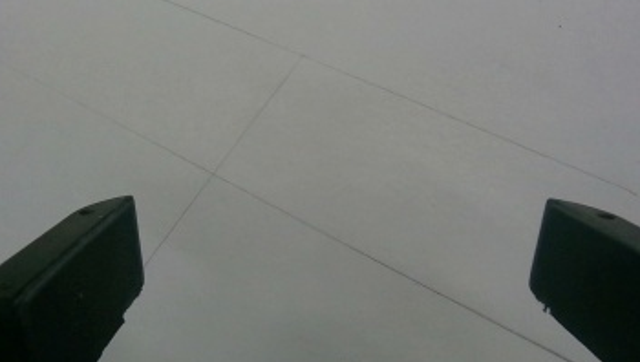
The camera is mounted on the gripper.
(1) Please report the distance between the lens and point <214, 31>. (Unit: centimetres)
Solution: 24.9 cm
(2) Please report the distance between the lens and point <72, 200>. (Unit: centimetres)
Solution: 19.6 cm
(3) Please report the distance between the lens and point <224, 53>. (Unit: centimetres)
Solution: 24.1 cm
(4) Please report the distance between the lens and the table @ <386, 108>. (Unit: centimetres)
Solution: 22.5 cm
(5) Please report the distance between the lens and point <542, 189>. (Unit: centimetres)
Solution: 20.4 cm
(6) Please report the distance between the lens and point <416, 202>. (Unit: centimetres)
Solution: 20.0 cm
